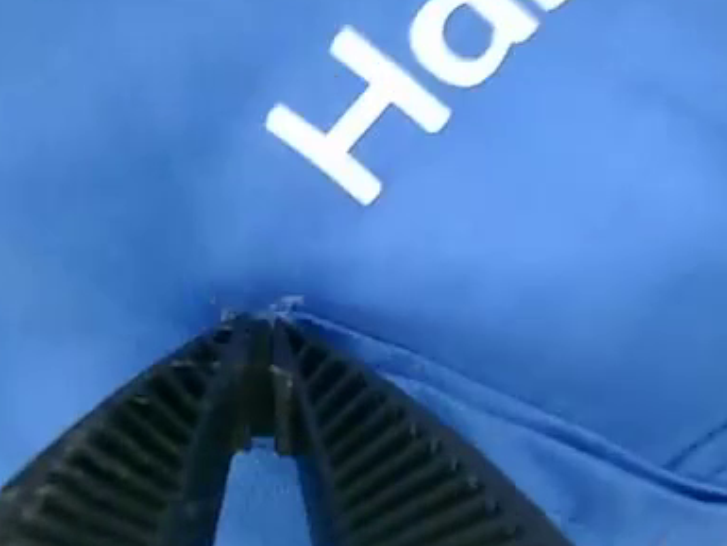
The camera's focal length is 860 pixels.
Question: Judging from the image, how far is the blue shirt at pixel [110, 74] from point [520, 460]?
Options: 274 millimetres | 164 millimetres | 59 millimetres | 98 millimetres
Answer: 98 millimetres

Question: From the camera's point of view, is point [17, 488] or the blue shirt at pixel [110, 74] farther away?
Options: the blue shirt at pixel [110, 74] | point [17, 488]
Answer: the blue shirt at pixel [110, 74]

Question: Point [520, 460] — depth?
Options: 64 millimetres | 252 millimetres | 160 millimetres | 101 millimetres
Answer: 160 millimetres

